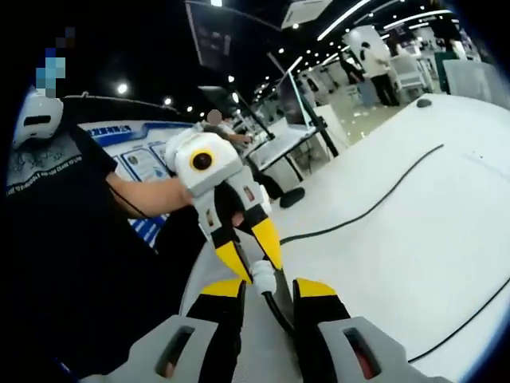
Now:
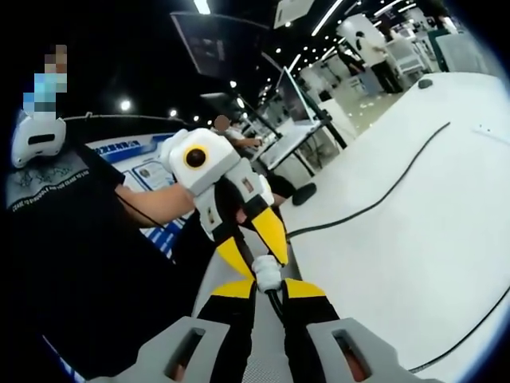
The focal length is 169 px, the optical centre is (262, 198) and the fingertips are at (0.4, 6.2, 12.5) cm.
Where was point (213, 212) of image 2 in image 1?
[212, 214]
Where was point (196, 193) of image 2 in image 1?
[196, 194]
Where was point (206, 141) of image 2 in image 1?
[214, 146]
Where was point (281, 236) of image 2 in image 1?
[277, 243]
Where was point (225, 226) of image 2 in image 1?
[224, 229]
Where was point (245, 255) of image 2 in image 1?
[243, 259]
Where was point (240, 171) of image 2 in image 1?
[241, 178]
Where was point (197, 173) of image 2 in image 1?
[200, 176]
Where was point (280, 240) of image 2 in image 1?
[275, 247]
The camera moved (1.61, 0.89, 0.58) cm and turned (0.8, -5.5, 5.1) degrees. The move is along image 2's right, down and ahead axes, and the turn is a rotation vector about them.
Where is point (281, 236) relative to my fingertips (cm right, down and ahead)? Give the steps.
In image 1: (277, 243)
Lens distortion: small
With the camera's turn undone = (277, 243) rotated by (-0.8, 5.5, -5.1) degrees = (298, 244)
Disparity in x = 298 - 281 = 17 px
Pixels from centre = 298 - 262 = 36 px
Depth = (focal length * move right - pixels from centre * move ahead) / disparity = (169 * 1.61 - 36 * 0.58) / 17 = (272.09 - 20.88) / 17 = 251.21 / 17 = 14.8 cm
Right of the camera = (x - centre x) * depth / focal length = (281 - 262) * 14.8 / 169 = 1.7 cm
Down from the camera = (y - centre y) * depth / focal length = (236 - 198) * 14.8 / 169 = 3.3 cm
From the fingertips = (right, down, depth) - fingertips = (1.7, 3.3, 14.8) - (0.4, 6.2, 12.5) = (1.3, -2.9, 2.3) cm
Between the fingers? no
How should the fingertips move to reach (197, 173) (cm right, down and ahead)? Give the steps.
In image 1: (200, 176)
Lens distortion: small
With the camera's turn undone = (200, 176) rotated by (-0.8, 5.5, -5.1) degrees = (216, 184)
Disparity in x = 216 - 197 = 19 px
Pixels from centre = 216 - 262 = -46 px
Depth = (focal length * move right - pixels from centre * move ahead) / disparity = (169 * 1.61 - (-46) * 0.58) / 19 = (272.09 - (-26.68)) / 19 = 298.77 / 19 = 15.7 cm
Right of the camera ≈ -6.5 cm
Down from the camera ≈ -2.5 cm
From the fingertips = (right, down, depth) - fingertips = (-6.5, -2.5, 15.7) - (0.4, 6.2, 12.5) = (-6.9, -8.7, 3.2) cm
Between the fingers? no
